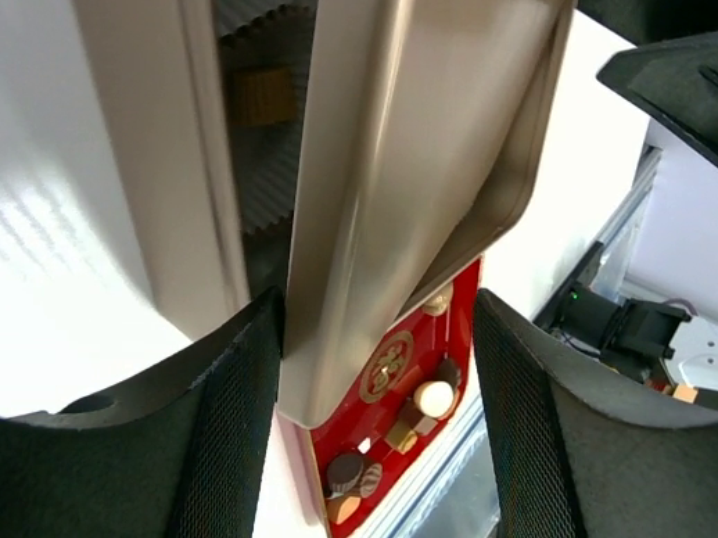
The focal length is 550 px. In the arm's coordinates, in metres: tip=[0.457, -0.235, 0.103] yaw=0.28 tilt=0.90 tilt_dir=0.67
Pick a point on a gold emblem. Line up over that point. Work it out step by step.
Gold emblem: pixel (390, 361)
Going straight down, the gripper lands at: (370, 295)
Error right in the image ≈ 0.116 m
Error up in the image ≈ -0.176 m
Image right, in the arm's axes = (cos(yaw), sin(yaw)) = (cos(0.28), sin(0.28)) = (0.961, 0.276)
Image up, in the arm's axes = (-sin(yaw), cos(yaw)) = (-0.276, 0.961)
Move = error right × image right + error up × image up = 0.116 × (0.961, 0.276) + (-0.176) × (-0.276, 0.961) = (0.160, -0.137) m
Target = tip + move = (0.457, -0.235) + (0.160, -0.137) = (0.617, -0.372) m
Distance to move = √(0.160² + (-0.137)²) = 0.211 m
Lined up already (within 0.02 m)? 0.211 ≥ 0.02, so no
